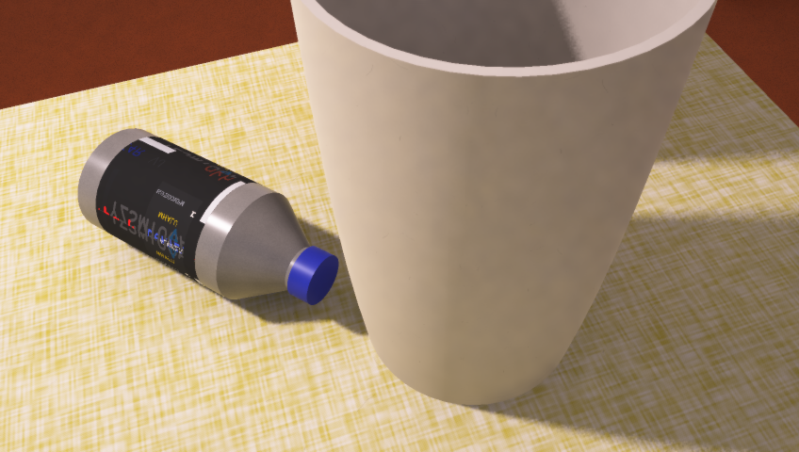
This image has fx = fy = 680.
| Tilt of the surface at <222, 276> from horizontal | 74 degrees |
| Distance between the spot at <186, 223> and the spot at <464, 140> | 21.9 centimetres |
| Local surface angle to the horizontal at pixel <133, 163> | 7 degrees |
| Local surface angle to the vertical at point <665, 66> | 0 degrees |
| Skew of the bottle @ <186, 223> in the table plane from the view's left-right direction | 31 degrees |
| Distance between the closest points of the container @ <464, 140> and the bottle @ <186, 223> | 1.1 centimetres |
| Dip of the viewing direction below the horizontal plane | 52 degrees |
